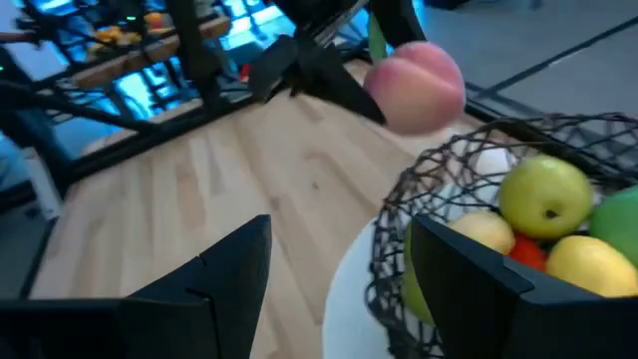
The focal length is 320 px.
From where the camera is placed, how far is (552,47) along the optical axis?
94.15 inches

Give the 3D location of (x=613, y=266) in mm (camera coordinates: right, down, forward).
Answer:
(214, 63, 234)

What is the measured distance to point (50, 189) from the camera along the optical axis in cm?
64.5

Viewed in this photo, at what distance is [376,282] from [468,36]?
322.8 centimetres

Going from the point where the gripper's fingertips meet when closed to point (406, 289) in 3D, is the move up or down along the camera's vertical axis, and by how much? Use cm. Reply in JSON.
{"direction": "down", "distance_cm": 6.7}

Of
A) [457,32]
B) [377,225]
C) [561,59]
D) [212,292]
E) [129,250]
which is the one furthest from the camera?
[457,32]

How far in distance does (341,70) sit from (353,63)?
61.4cm

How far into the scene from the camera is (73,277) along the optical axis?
484 mm

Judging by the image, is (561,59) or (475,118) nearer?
(475,118)

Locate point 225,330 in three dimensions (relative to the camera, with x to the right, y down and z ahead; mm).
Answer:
(-19, 31, 67)

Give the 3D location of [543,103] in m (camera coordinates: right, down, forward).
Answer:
(1.371, -0.468, 1.962)

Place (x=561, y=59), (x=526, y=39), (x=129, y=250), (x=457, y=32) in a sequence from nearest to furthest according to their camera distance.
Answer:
(x=129, y=250)
(x=561, y=59)
(x=526, y=39)
(x=457, y=32)

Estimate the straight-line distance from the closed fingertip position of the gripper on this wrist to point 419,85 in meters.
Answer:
0.17

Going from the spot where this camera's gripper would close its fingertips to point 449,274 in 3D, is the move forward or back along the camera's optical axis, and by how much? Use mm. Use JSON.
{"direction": "back", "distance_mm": 27}

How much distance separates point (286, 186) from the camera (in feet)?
1.70

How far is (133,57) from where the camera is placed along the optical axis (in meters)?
1.54

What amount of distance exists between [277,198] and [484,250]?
437 mm

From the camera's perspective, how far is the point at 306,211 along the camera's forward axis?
465mm

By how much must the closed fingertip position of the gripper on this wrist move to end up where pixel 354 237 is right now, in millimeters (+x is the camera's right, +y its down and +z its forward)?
(35, 54, 300)

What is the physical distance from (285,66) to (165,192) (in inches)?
18.53

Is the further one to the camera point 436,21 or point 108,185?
point 436,21

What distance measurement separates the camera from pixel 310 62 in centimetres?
21.8

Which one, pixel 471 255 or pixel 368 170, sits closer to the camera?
pixel 471 255

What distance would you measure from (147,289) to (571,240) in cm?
30.2

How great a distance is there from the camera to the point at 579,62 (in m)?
2.17

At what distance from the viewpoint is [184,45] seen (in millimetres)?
624

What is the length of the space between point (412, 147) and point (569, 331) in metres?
0.49
